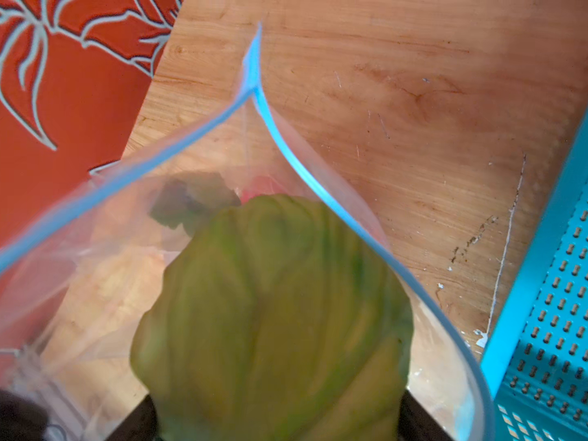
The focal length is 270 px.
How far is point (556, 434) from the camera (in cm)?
22.2
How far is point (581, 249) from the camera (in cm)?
24.2
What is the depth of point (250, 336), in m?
0.076
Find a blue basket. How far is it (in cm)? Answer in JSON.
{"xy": [582, 355], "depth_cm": 23.2}
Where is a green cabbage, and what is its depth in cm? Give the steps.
Location: (269, 353)
Edges: (133, 342), (410, 342)
Size in the image = 410 - 133 = 277 px
True size ~ 8.1 cm
Depth = focal length * true size / size in the image = 270 * 8.1 / 277 = 7.9 cm
